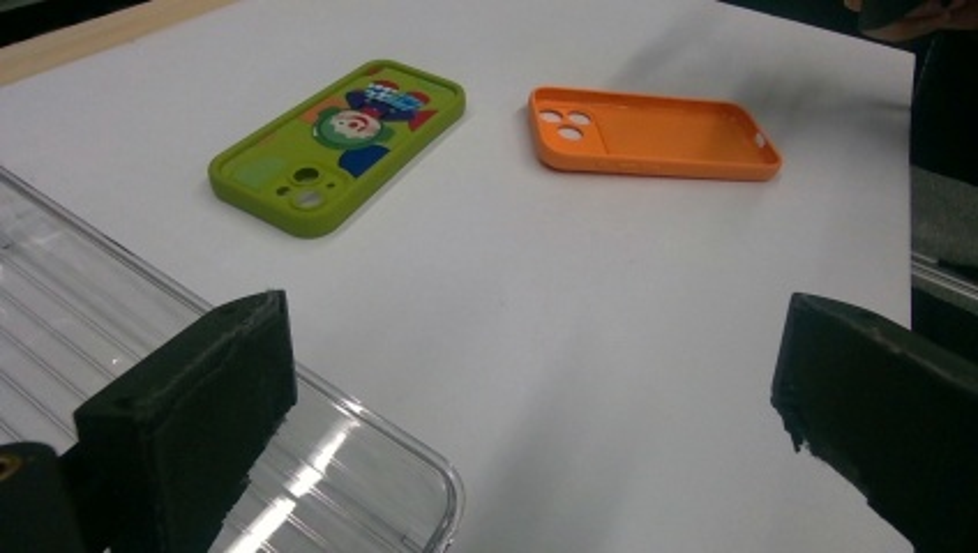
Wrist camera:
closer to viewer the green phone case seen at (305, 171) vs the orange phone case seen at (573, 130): The green phone case
